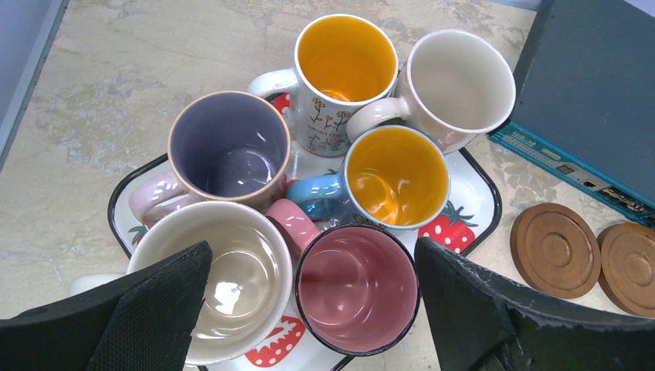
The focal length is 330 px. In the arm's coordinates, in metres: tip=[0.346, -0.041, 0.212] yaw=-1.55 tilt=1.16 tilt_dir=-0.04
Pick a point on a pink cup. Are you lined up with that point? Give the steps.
Pink cup: at (358, 297)
Spot straight below the gripper: (301, 263)
Error right in the image ≈ 0.063 m
Error up in the image ≈ -0.020 m
Image right, in the arm's axes = (cos(yaw), sin(yaw)) = (cos(-1.55), sin(-1.55)) = (0.021, -1.000)
Image up, in the arm's axes = (-sin(yaw), cos(yaw)) = (1.000, 0.021)
Move = error right * image right + error up * image up = 0.063 * (0.021, -1.000) + (-0.020) * (1.000, 0.021) = (-0.019, -0.063) m
Goal = tip + move = (0.346, -0.041) + (-0.019, -0.063) = (0.327, -0.104) m
Length of the move = sqrt((-0.019)^2 + (-0.063)^2) = 0.066 m
Lined up (within 0.02 m)? 0.066 >= 0.02, so no
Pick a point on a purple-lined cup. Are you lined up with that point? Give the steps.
Purple-lined cup: at (228, 137)
Spot straight below the gripper: (301, 263)
Error right in the image ≈ -0.067 m
Error up in the image ≈ 0.118 m
Image right, in the arm's axes = (cos(yaw), sin(yaw)) = (cos(-1.55), sin(-1.55)) = (0.021, -1.000)
Image up, in the arm's axes = (-sin(yaw), cos(yaw)) = (1.000, 0.021)
Move = error right * image right + error up * image up = -0.067 * (0.021, -1.000) + 0.118 * (1.000, 0.021) = (0.117, 0.069) m
Goal = tip + move = (0.346, -0.041) + (0.117, 0.069) = (0.463, 0.028) m
Length of the move = sqrt(0.117^2 + 0.069^2) = 0.136 m
Lined up (within 0.02 m)? 0.136 >= 0.02, so no
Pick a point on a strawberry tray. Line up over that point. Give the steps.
Strawberry tray: at (290, 351)
Spot straight below the gripper: (301, 263)
Error right in the image ≈ 0.002 m
Error up in the image ≈ -0.069 m
Image right, in the arm's axes = (cos(yaw), sin(yaw)) = (cos(-1.55), sin(-1.55)) = (0.021, -1.000)
Image up, in the arm's axes = (-sin(yaw), cos(yaw)) = (1.000, 0.021)
Move = error right * image right + error up * image up = 0.002 * (0.021, -1.000) + (-0.069) * (1.000, 0.021) = (-0.069, -0.003) m
Goal = tip + move = (0.346, -0.041) + (-0.069, -0.003) = (0.277, -0.044) m
Length of the move = sqrt((-0.069)^2 + (-0.003)^2) = 0.069 m
Lined up before moving (within 0.02 m)? 0.069 >= 0.02, so no
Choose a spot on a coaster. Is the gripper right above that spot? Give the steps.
Coaster: at (555, 251)
Spot straight below the gripper: (301, 263)
Error right in the image ≈ 0.305 m
Error up in the image ≈ 0.032 m
Image right, in the arm's axes = (cos(yaw), sin(yaw)) = (cos(-1.55), sin(-1.55)) = (0.021, -1.000)
Image up, in the arm's axes = (-sin(yaw), cos(yaw)) = (1.000, 0.021)
Move = error right * image right + error up * image up = 0.305 * (0.021, -1.000) + 0.032 * (1.000, 0.021) = (0.038, -0.304) m
Goal = tip + move = (0.346, -0.041) + (0.038, -0.304) = (0.384, -0.345) m
Length of the move = sqrt(0.038^2 + (-0.304)^2) = 0.306 m
Lined up (within 0.02 m)? 0.306 >= 0.02, so no
